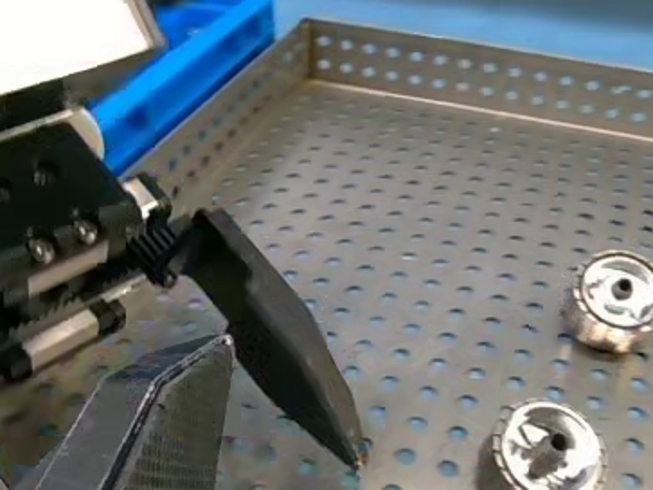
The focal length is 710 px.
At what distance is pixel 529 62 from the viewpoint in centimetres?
42.0

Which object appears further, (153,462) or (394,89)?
(394,89)

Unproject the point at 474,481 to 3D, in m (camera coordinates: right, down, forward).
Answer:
(0.049, 0.079, 0.229)

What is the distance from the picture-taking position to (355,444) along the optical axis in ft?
0.58

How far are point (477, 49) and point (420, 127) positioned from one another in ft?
0.19

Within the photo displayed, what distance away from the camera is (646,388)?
261mm

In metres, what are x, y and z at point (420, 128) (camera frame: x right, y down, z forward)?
(0.056, -0.068, 0.421)

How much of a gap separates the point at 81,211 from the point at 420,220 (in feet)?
0.71

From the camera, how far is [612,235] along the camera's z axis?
1.105 feet

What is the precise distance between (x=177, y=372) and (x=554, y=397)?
0.681 feet

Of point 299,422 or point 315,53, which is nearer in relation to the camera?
point 299,422

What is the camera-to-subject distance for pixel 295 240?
334 millimetres

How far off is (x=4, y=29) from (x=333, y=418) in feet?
0.37

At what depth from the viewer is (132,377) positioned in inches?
3.32

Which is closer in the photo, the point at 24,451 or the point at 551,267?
the point at 24,451

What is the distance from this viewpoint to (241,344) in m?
0.19

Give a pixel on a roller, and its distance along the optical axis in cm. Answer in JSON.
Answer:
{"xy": [540, 458], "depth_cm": 20.7}

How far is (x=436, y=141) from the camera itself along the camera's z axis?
1.342 feet
